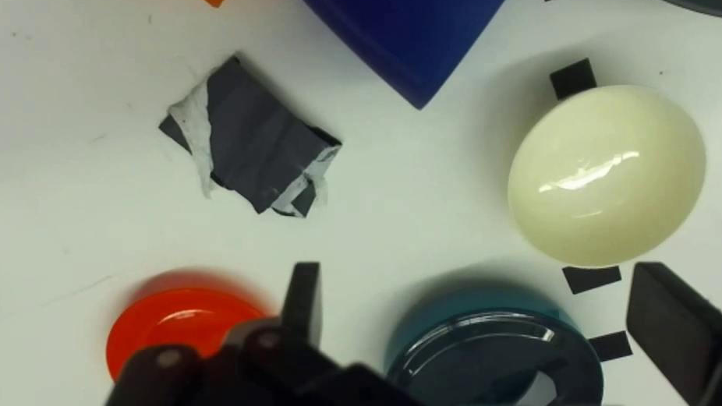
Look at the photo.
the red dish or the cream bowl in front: the cream bowl
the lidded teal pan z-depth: 0.287 m
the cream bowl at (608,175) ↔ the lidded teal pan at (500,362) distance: 0.105 m
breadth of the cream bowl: 0.082 m
